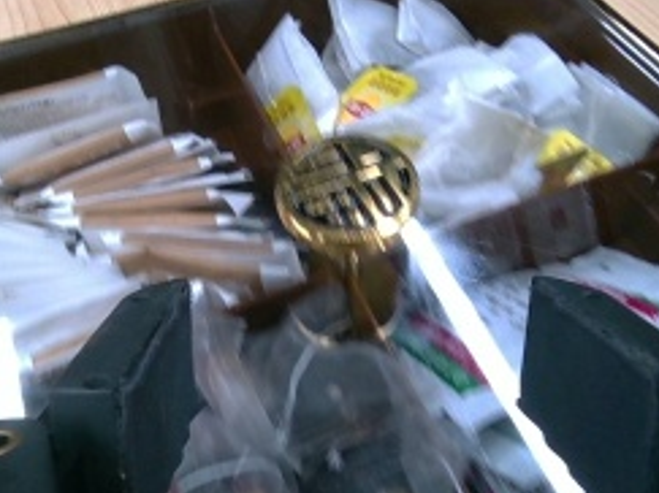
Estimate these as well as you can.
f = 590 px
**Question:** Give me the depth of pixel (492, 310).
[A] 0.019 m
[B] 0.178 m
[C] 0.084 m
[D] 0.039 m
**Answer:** [B]

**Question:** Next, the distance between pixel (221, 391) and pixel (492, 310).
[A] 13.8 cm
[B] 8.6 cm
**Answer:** [B]

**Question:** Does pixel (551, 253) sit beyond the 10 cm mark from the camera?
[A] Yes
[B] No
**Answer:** [A]

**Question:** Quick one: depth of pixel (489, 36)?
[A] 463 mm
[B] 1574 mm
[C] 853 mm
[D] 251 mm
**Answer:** [D]

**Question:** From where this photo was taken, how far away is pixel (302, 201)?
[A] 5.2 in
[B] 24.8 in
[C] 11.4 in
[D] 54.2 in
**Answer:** [A]

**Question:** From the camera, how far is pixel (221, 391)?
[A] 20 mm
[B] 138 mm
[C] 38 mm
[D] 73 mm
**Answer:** [B]

